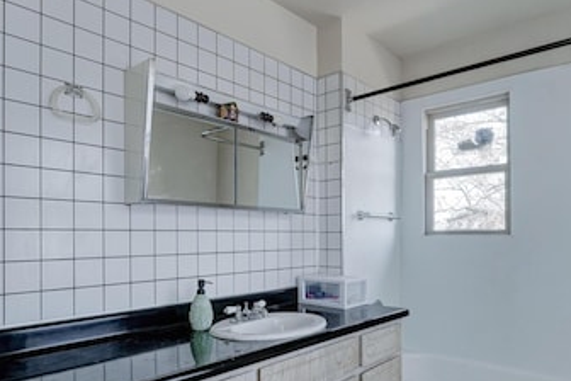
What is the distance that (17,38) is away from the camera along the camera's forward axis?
148 centimetres

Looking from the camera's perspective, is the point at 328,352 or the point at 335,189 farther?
the point at 335,189

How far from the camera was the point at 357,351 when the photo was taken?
1754 millimetres

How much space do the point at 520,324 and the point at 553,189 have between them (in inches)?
31.1

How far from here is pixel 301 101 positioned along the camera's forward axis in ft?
8.20

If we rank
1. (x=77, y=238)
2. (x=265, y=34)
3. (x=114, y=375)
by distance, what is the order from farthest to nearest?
(x=265, y=34) → (x=77, y=238) → (x=114, y=375)

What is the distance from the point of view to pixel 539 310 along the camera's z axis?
2.25m

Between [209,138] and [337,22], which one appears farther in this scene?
[337,22]

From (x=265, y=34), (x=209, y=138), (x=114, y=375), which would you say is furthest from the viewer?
(x=265, y=34)

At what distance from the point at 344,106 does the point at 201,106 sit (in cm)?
92

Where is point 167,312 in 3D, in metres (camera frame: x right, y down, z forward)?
(-0.48, 0.51, 1.73)

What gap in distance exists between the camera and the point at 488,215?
8.36 ft

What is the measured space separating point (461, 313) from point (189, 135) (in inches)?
76.6

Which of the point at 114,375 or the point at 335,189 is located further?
the point at 335,189

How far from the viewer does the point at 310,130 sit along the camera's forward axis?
2379mm

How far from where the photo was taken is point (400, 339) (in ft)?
6.64

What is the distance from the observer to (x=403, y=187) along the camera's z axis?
2890 mm

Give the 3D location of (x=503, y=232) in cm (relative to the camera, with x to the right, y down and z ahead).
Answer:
(132, 26, 244)

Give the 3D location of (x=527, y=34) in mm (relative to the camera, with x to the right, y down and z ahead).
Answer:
(1426, -894, 2493)

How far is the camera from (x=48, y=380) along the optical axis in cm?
110

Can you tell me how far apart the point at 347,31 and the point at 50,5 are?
1.59 meters

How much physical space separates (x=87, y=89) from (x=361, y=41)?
170 cm

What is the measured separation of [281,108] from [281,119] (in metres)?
0.14
